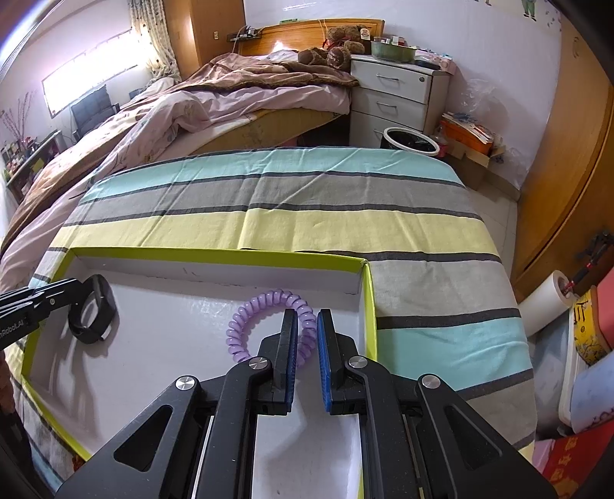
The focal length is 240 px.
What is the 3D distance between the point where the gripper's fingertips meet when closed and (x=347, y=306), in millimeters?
27

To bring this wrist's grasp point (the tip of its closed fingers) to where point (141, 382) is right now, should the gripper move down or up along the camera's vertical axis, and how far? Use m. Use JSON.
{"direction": "down", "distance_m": 0.045}

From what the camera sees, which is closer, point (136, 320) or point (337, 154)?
point (136, 320)

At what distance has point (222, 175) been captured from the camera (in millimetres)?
243

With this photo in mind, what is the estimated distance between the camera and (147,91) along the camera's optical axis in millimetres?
1548

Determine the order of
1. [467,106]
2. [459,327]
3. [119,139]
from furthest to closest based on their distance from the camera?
[467,106] > [119,139] > [459,327]

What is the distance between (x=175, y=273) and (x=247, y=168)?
5.86 inches

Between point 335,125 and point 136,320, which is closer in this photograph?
point 136,320

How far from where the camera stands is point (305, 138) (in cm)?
111.7

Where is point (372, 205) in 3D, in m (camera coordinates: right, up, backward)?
(0.058, 0.045, -0.197)

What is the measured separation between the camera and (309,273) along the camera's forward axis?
13.6 cm

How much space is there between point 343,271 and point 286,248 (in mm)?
60

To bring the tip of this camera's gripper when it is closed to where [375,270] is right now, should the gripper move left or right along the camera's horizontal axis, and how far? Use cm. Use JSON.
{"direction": "right", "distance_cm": 4.7}

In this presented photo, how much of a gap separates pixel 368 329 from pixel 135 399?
0.152m

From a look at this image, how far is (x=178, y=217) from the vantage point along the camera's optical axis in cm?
20.7

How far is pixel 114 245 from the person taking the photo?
0.634 feet

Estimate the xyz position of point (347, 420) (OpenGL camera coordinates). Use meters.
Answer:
(0.022, -0.085, -0.100)

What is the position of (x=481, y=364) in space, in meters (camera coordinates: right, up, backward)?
(0.111, -0.067, -0.106)

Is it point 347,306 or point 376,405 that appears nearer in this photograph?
point 376,405

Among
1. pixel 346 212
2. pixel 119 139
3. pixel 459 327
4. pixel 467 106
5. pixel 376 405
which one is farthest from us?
pixel 467 106

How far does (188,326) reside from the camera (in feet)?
0.447

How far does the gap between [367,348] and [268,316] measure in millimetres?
64

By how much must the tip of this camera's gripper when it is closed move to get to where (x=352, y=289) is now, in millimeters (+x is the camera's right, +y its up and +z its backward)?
(27, 18, -9)

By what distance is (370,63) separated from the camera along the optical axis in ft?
2.483

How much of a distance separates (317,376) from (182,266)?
0.111m

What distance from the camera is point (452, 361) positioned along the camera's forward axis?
11.2 centimetres

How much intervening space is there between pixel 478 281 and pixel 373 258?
0.087 meters
